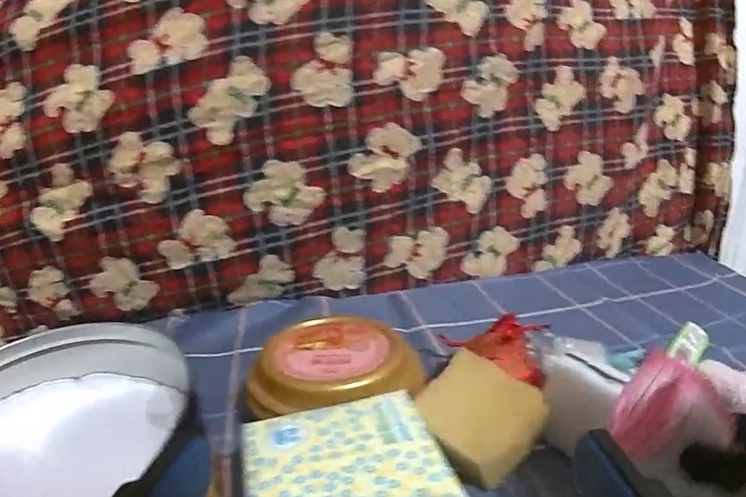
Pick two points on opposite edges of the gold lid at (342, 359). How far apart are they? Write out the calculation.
Actual span ≈ 10.8 cm
Opposite edges: (249, 374), (411, 348)
Apparent span = √((411 - 249)² + (374 - 348)²) = 164 px
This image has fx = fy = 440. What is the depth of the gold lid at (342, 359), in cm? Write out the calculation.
Distance = focal length × actual span / apparent span = 440 × 10.8 / 164 = 29.0 cm
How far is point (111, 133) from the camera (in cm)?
33.2
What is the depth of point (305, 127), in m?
0.397
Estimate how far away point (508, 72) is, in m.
0.434
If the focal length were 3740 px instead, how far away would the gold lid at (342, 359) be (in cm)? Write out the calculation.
Distance = focal length × actual span / apparent span = 3740 × 10.8 / 164 = 246.3 cm
